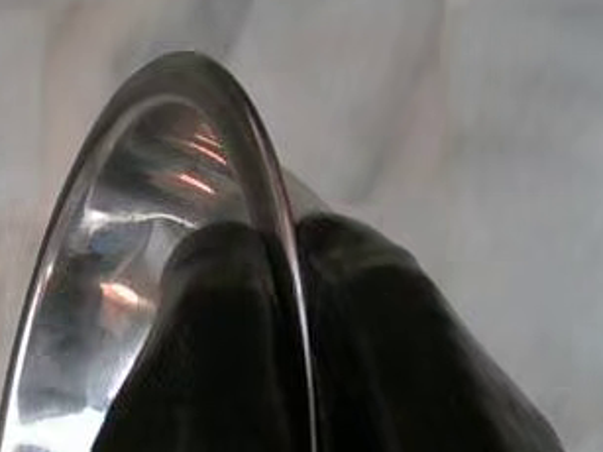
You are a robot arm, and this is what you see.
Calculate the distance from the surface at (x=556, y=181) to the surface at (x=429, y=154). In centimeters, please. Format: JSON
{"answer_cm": 10.4}
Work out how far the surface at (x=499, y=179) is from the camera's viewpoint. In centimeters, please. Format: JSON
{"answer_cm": 66.9}
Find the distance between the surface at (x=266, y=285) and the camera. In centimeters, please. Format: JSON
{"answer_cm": 7.5}
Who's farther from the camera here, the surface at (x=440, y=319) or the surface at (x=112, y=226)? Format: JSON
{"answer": "surface at (x=112, y=226)"}
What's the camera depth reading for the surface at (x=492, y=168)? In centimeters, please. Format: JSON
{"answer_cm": 67.2}
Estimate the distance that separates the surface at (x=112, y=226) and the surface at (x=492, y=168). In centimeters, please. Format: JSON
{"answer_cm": 52.1}
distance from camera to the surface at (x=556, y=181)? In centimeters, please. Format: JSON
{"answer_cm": 65.3}
